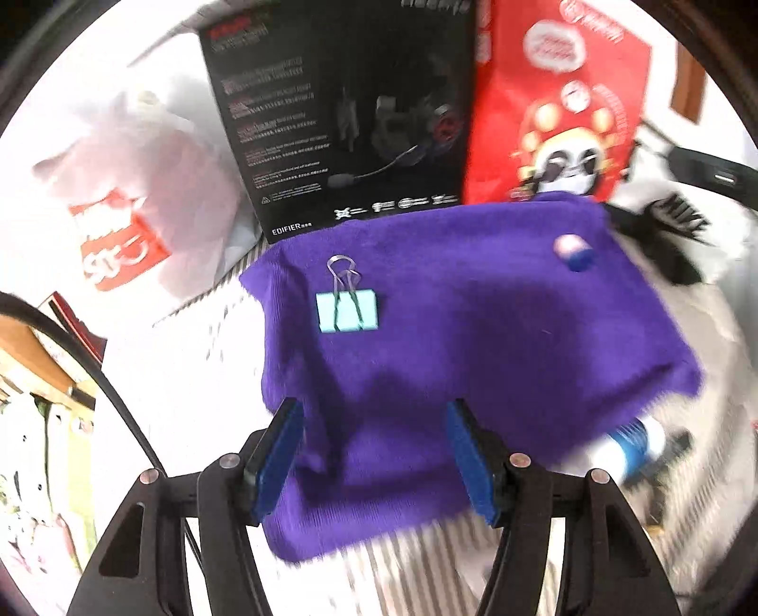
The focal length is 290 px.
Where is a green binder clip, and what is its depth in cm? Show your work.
Pixel: (348, 309)
Endpoints: (316, 295), (372, 291)
Apparent size = √((372 - 316)² + (295 - 291)²) = 56 px
Actual size ≈ 4.0 cm
Depth = focal length · actual size / apparent size = 290 · 4.0 / 56 = 20.7 cm
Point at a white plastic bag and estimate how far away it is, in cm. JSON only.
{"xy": [151, 202], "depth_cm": 14.6}
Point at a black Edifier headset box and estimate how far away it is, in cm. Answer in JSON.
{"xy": [343, 101], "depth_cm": 16.9}
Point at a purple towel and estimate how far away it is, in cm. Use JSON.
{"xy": [554, 354], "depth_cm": 18.9}
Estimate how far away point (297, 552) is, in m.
0.135
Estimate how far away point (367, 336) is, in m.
0.207
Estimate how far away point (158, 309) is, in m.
0.227
